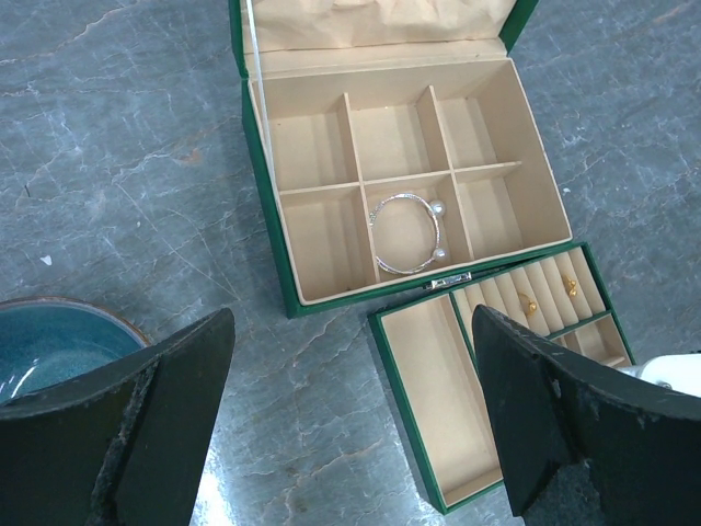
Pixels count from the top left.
Robot, how far are your fingertips from the small gold earring at [531, 306]? A rough figure will do. Don't use digits.
=> twenty-six centimetres
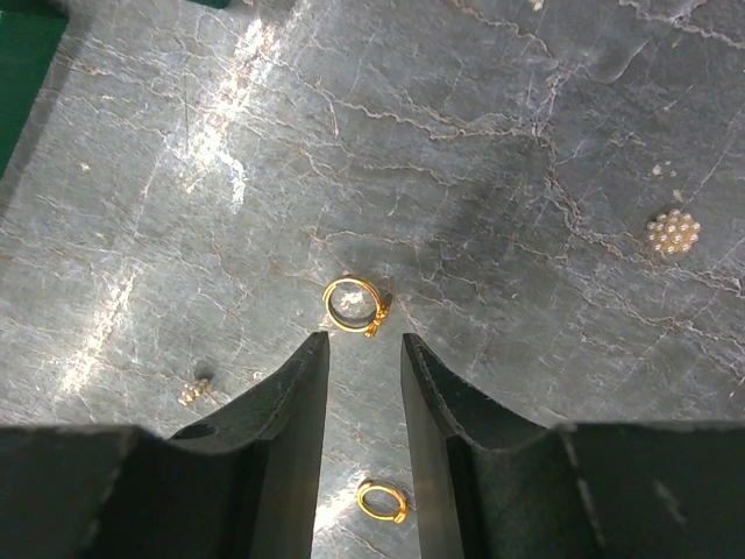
Robot, how far are your fingertips from the green box at [32, 28]? A rough figure will do. Don't use digits.
=> fourteen centimetres
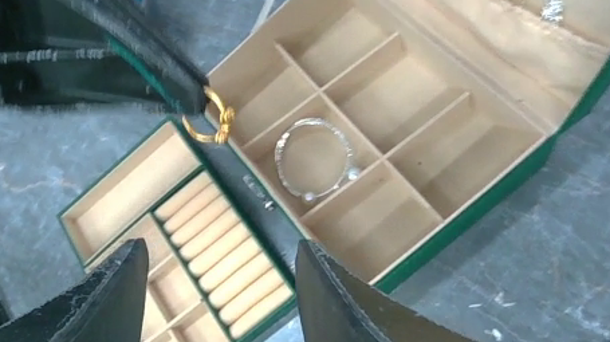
Robot, how far are your fingertips from the box at [217, 285]? A rough figure will do. Don't use digits.
=> thirty centimetres
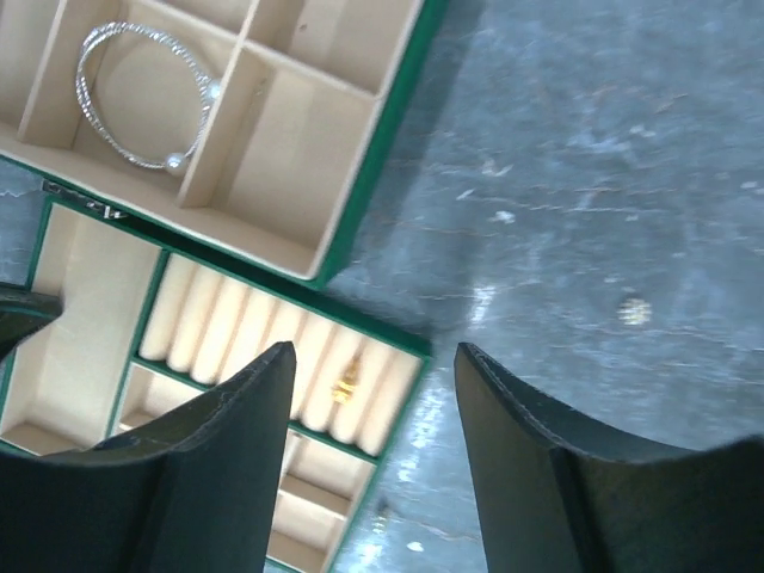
Robot, how far are your fingertips from the box at [158, 325]? A rough figure will do. Don't use digits.
=> fifteen centimetres
